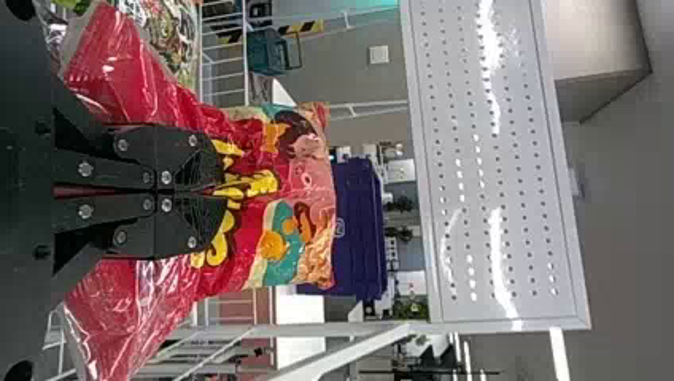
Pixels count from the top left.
Prompt: How far off is pixel (449,184) from whoever took this picture?
Response: 1.6 feet

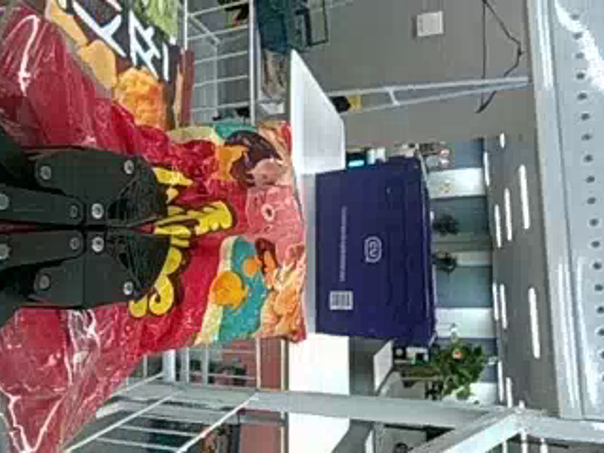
Prompt: How far off is pixel (565,201) from whoever took this picture?
Response: 1.0 feet

